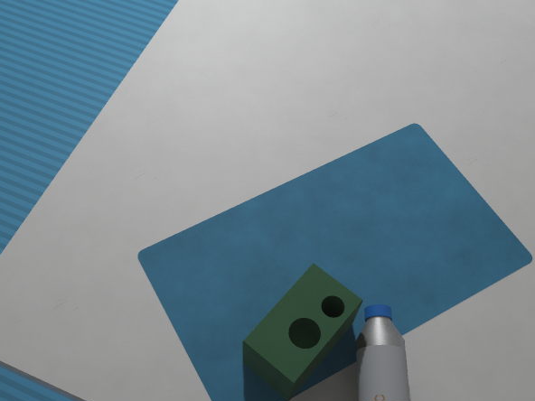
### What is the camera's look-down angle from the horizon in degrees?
59

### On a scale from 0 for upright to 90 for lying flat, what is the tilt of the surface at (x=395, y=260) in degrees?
90

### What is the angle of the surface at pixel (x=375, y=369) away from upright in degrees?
63

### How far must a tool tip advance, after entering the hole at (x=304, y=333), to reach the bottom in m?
0.024

